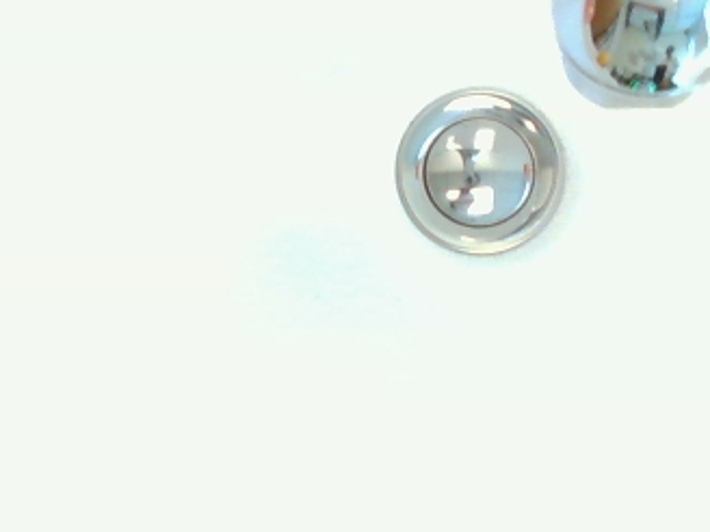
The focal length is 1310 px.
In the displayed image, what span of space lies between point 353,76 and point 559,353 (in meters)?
0.128

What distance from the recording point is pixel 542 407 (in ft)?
1.612

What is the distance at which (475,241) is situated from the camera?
0.487 m

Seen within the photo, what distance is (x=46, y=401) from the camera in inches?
19.34

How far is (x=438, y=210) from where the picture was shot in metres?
0.487

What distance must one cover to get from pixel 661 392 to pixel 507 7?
15.3 cm

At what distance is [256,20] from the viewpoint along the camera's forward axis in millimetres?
499

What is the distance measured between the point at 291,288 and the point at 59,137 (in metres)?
0.107

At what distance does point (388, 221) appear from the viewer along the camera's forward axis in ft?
1.623

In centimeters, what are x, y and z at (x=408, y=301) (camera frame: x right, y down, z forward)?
(2.0, 1.3, 49.3)

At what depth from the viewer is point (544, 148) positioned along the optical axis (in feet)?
1.603

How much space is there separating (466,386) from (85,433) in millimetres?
144

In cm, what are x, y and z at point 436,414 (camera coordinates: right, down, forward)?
(3.0, 5.5, 49.1)

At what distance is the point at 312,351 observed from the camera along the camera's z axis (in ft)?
1.614

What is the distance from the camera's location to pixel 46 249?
19.44 inches

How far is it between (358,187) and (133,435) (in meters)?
0.127

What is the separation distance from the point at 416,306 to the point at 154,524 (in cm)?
12.8

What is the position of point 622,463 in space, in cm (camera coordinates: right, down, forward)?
(9.6, 7.2, 49.0)
